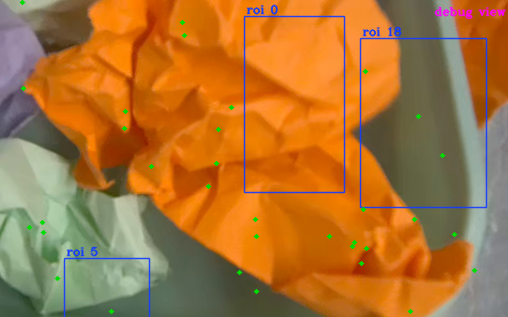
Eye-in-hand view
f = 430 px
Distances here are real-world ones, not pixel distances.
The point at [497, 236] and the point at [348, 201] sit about 3 inches from each other.
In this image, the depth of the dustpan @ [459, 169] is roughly 4 inches.
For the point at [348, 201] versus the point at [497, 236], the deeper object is the point at [497, 236].
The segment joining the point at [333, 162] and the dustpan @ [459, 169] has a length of 1 inch.
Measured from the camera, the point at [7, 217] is 4 inches away.
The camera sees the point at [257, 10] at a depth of 3 inches.
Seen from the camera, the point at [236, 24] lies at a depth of 3 inches.
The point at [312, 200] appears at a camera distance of 4 inches.
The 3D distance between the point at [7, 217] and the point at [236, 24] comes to 3 inches.
